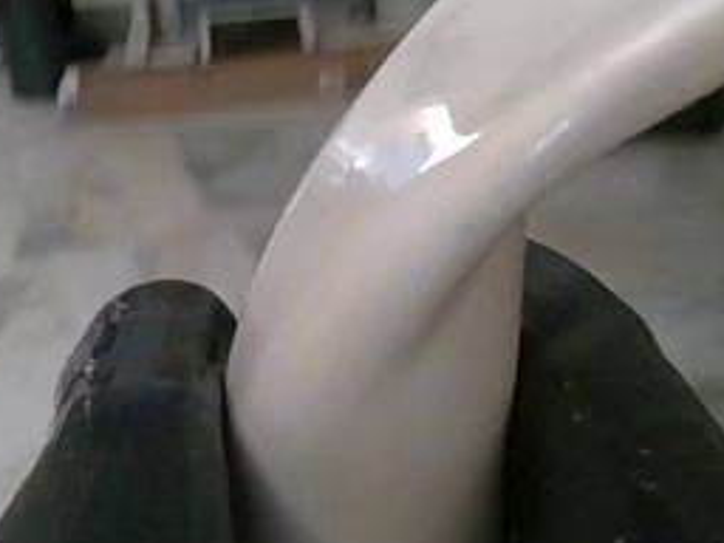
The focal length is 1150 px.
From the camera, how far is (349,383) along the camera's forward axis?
6.6 cm

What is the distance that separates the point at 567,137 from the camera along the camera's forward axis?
63mm

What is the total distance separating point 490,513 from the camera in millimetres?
77

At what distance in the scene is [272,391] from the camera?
7.0 centimetres

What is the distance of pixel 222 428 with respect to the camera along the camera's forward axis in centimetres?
7.3

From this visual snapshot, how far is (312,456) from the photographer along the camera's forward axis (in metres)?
0.070

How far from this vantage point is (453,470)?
2.83 inches

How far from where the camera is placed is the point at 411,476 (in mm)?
71

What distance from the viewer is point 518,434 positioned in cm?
7.5
